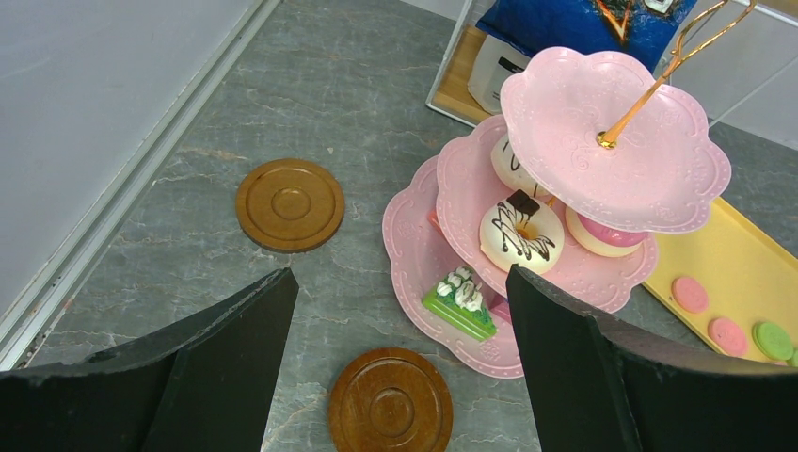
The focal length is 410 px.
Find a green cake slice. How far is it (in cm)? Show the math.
Pixel: (453, 298)
Opposite edges: (441, 280), (494, 334)
Apparent size = sqrt((494 - 441)**2 + (334 - 280)**2) = 76 px
Real size ~ 7.3 cm
Depth = focal length * real size / apparent size = 410 * 7.3 / 76 = 39.4 cm
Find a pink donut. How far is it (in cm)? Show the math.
Pixel: (605, 240)
Opposite edges: (568, 226), (637, 248)
Apparent size = sqrt((637 - 568)**2 + (248 - 226)**2) = 72 px
Real size ~ 6.0 cm
Depth = focal length * real size / apparent size = 410 * 6.0 / 72 = 34.2 cm
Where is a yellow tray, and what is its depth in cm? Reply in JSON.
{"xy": [726, 254], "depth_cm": 53.4}
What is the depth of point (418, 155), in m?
0.501
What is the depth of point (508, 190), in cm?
36.1
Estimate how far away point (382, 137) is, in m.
0.502
